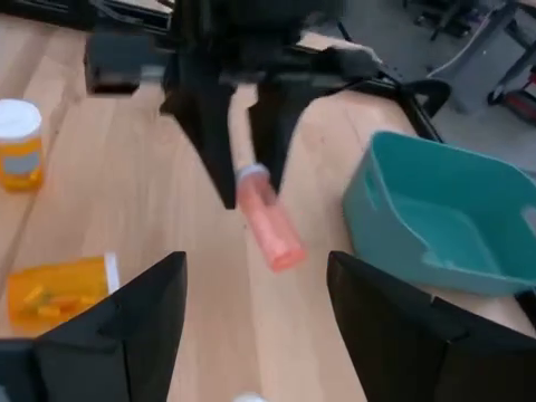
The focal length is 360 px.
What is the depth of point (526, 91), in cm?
298.4
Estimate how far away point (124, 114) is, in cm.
40.5
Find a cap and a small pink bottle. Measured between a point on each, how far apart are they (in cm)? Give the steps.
Cap: pixel (8, 117), depth ~ 27.0 cm
Small pink bottle: pixel (268, 219), depth ~ 20.7 cm
Difference in the image plane ~ 20.1 cm
Depth difference = 27.0 - 20.7 = 6.3 cm
Distance = sqrt(difference in the image plane**2 + depth difference**2) = sqrt(20.1**2 + 6.3**2) = 21.1 cm
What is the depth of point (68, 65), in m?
0.437
